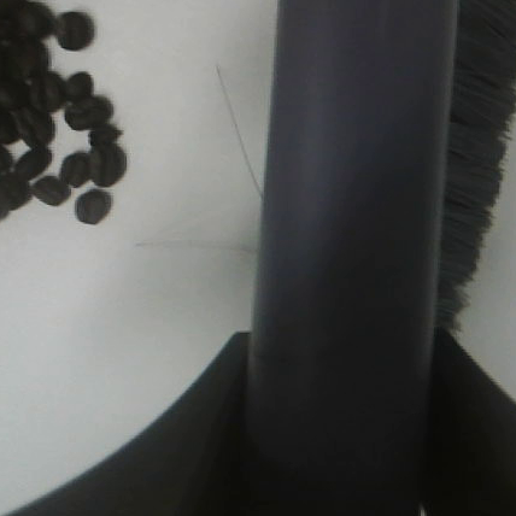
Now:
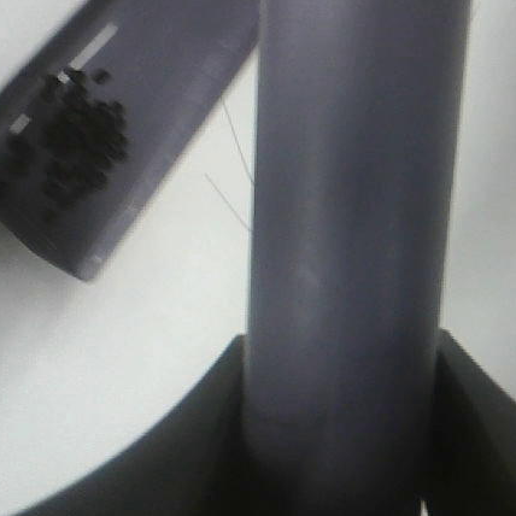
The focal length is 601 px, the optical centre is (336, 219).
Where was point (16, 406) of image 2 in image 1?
out of view
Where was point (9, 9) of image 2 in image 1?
out of view
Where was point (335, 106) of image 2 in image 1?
moved
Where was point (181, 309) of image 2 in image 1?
out of view
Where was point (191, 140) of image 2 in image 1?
out of view
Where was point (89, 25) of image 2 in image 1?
out of view
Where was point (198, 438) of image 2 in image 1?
on the gripper
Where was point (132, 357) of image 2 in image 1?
out of view
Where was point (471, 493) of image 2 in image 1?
on the gripper
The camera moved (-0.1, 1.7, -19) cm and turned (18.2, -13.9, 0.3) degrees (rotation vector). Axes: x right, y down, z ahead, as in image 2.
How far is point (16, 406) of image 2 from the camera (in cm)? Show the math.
Match in image 1: out of view, so can't triangulate
Estimated depth ≈ 36.4 cm
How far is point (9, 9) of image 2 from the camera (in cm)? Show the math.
Match in image 1: out of view, so can't triangulate
Estimated depth ≈ 38.5 cm
